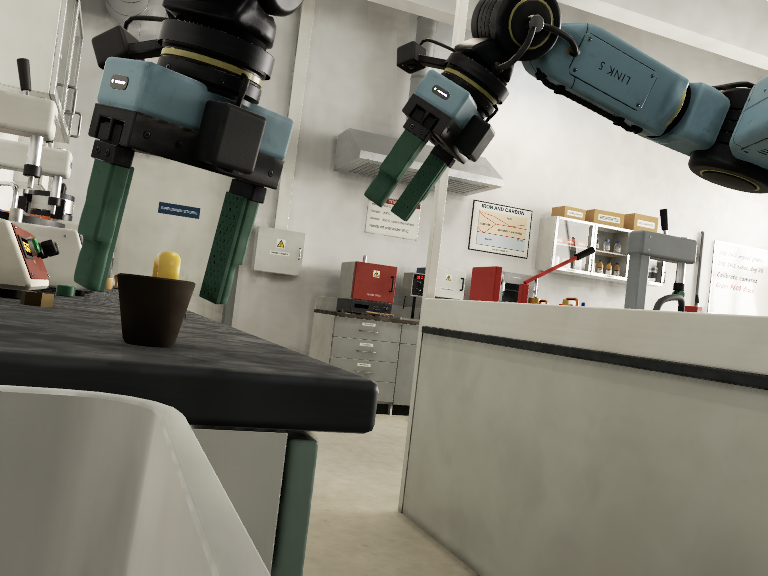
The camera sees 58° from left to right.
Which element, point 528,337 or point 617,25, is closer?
point 528,337

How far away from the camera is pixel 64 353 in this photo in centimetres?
33.6

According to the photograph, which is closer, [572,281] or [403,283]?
[403,283]

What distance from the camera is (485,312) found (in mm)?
2664

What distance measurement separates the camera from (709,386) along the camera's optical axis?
166.1cm

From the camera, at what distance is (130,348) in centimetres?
40.2

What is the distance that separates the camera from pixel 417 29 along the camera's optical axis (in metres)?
6.784

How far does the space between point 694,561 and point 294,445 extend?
5.235ft

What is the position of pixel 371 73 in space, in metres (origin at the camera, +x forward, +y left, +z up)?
(6.811, 0.123, 2.104)

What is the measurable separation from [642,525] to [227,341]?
5.202 feet

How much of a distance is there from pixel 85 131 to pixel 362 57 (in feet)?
8.700

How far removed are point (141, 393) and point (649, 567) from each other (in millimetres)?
1763

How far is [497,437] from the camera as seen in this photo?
98.41 inches

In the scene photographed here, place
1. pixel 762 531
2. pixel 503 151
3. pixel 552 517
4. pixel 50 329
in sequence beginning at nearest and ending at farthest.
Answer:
pixel 50 329, pixel 762 531, pixel 552 517, pixel 503 151

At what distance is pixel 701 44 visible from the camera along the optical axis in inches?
238.59

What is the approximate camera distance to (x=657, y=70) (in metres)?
0.709

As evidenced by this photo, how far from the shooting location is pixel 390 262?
6903 mm

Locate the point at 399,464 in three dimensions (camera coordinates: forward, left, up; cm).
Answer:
(420.2, -9.4, -106.8)

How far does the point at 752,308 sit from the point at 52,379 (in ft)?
31.552

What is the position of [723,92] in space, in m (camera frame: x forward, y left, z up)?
(0.752, -0.368, 0.212)

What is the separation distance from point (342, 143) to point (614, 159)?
331.7cm

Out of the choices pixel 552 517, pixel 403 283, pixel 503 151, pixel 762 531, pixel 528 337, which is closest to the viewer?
pixel 762 531

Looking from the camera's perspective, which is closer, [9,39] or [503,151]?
[9,39]
